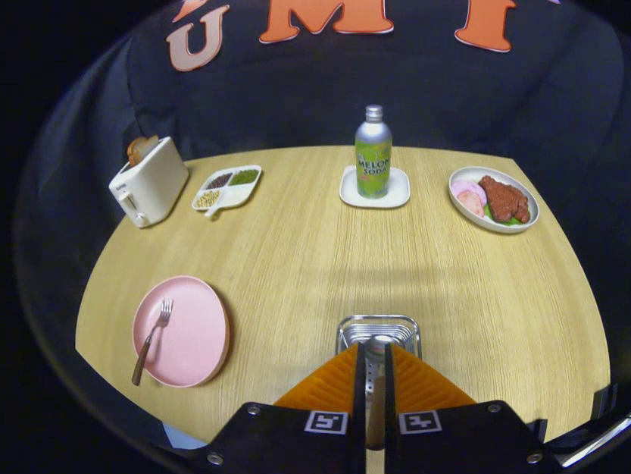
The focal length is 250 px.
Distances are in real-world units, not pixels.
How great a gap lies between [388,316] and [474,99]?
25.37 inches

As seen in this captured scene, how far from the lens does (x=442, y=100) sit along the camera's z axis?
0.50m

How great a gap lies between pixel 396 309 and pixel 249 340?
8.30 inches

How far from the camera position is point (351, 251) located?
0.39 meters

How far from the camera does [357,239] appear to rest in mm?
405

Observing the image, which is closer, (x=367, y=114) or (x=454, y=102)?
(x=367, y=114)

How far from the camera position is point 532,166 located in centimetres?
53.7

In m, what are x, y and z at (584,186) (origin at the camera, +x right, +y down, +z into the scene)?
(0.871, -0.220, 0.438)

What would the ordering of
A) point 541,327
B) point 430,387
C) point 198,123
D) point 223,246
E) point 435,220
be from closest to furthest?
1. point 430,387
2. point 541,327
3. point 435,220
4. point 223,246
5. point 198,123

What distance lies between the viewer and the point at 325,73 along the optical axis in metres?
0.52

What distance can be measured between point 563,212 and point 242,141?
1.18 m

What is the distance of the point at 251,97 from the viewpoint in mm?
627

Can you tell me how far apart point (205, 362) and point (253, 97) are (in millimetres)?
754

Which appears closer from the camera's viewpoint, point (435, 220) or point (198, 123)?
point (435, 220)

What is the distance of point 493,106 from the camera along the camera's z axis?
0.45m

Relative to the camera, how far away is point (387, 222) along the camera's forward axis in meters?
0.42

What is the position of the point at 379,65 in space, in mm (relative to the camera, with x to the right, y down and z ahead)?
(120, -497, 466)
